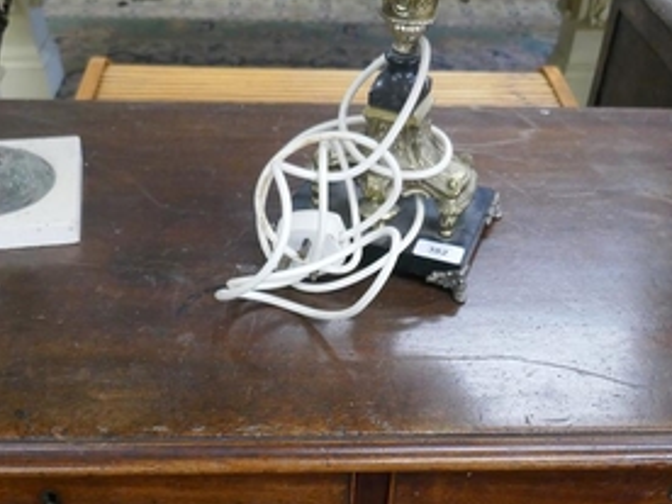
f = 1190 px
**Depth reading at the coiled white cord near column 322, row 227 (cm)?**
99 cm.

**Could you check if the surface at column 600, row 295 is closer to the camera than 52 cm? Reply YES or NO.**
NO.

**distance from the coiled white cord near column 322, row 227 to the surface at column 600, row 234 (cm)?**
28 cm.

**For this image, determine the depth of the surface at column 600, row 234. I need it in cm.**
110 cm.

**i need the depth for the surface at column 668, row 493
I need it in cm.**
96 cm.

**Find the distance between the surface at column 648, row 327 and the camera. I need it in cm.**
100 cm.

